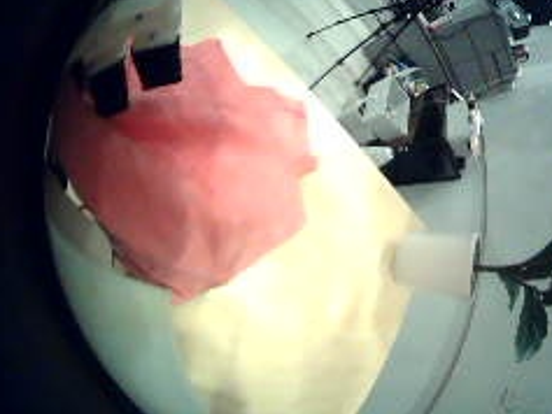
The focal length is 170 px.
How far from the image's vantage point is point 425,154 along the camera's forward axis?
2.566 ft

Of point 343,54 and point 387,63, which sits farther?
point 343,54

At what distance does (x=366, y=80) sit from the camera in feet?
4.052

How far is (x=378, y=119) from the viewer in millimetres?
919

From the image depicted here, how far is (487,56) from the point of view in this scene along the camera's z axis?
33.0 centimetres

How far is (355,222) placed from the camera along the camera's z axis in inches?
13.86

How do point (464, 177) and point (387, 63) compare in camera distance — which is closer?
point (464, 177)

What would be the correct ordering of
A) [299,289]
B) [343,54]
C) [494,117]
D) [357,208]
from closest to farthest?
[299,289], [357,208], [494,117], [343,54]

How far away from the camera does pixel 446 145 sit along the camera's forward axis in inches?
24.52

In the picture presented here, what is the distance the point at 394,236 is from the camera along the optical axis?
0.400 m

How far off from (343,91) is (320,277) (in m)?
1.533

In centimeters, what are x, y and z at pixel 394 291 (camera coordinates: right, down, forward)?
(30.8, 26.4, 40.3)

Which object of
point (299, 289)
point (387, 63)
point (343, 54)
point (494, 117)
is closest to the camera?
point (299, 289)

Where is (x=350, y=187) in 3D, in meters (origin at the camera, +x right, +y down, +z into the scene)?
(0.154, -0.040, 0.347)

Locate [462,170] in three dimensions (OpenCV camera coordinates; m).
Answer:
(1.271, -0.219, 0.724)

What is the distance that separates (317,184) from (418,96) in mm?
1588

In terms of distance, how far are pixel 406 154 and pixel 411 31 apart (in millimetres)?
1311

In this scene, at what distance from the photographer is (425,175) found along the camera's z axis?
0.930 m

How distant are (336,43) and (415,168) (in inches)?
58.45

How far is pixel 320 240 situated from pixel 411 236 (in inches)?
11.45

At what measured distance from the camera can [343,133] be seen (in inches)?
13.33

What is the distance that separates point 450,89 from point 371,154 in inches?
38.23

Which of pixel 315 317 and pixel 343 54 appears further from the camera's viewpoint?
pixel 343 54
